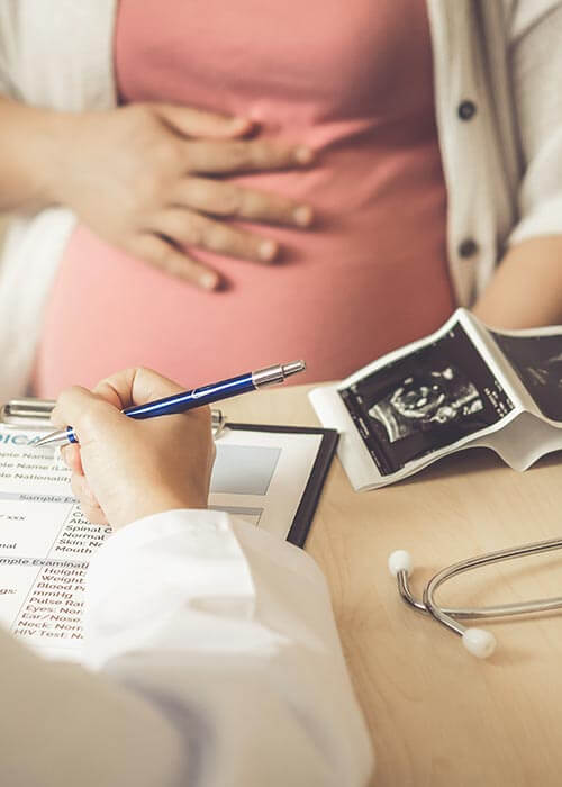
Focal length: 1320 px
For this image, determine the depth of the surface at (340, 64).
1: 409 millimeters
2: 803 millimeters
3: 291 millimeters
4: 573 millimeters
2
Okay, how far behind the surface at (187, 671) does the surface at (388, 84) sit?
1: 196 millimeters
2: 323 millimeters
2
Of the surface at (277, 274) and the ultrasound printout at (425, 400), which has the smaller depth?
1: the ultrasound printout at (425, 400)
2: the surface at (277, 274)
1
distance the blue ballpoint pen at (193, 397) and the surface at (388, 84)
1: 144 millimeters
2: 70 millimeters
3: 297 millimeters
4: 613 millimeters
3
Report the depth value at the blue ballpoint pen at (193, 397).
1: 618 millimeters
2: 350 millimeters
1
